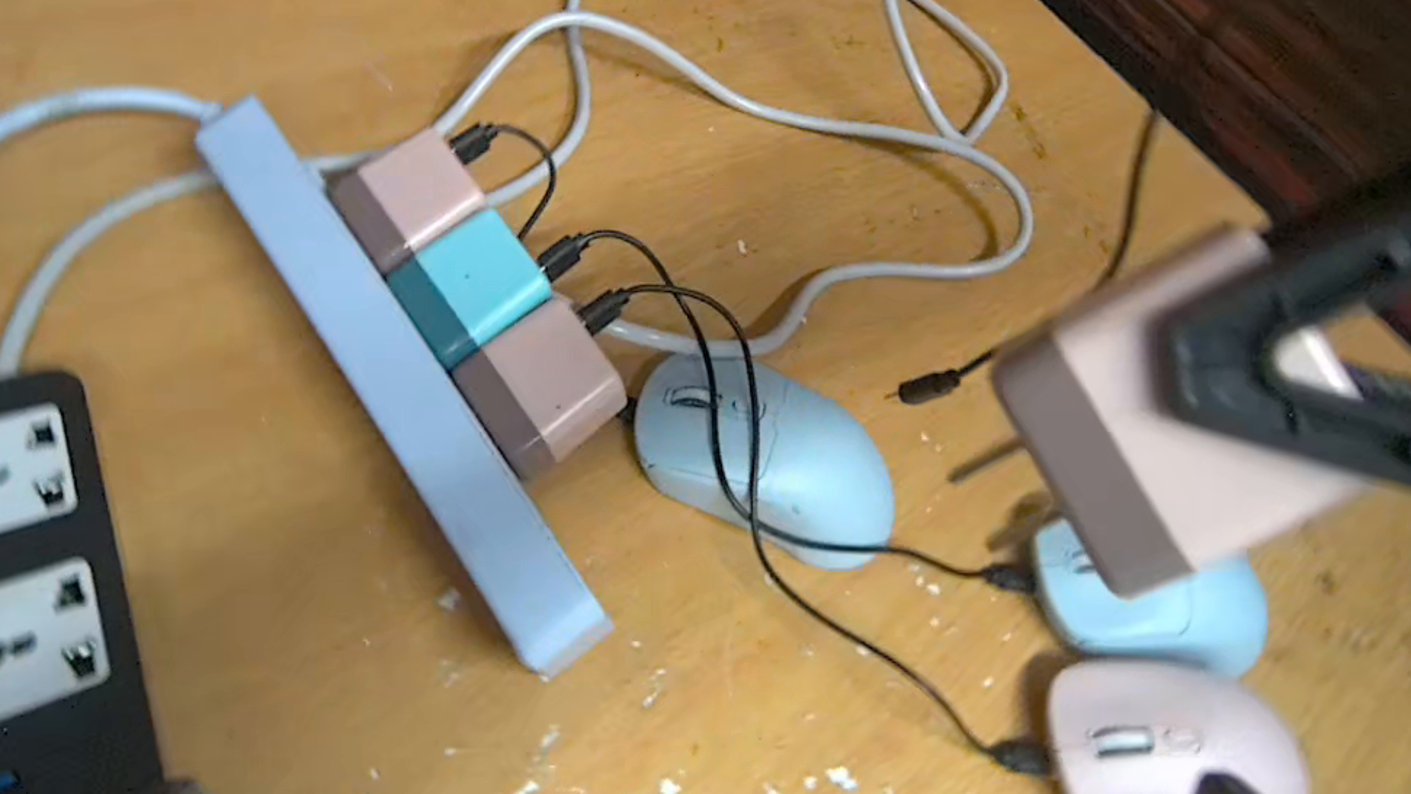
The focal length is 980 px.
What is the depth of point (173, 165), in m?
0.40
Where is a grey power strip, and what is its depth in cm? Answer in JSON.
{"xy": [483, 508], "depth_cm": 29.9}
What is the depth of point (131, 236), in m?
0.37
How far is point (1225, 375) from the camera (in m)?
0.14
